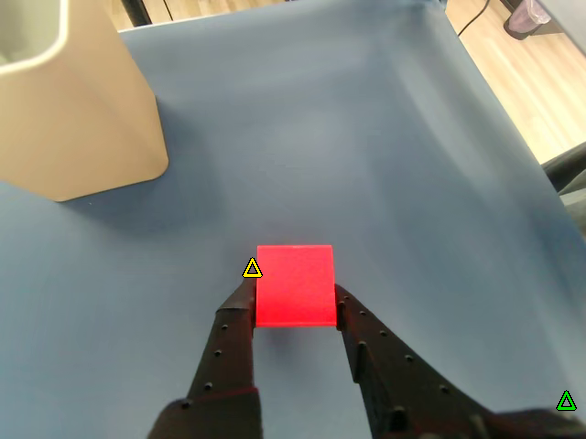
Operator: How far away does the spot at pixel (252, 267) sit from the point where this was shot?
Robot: 6.8 inches.
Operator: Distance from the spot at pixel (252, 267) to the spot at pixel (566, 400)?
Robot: 7.3 inches.
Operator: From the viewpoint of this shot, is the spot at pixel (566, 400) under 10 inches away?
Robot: Yes.
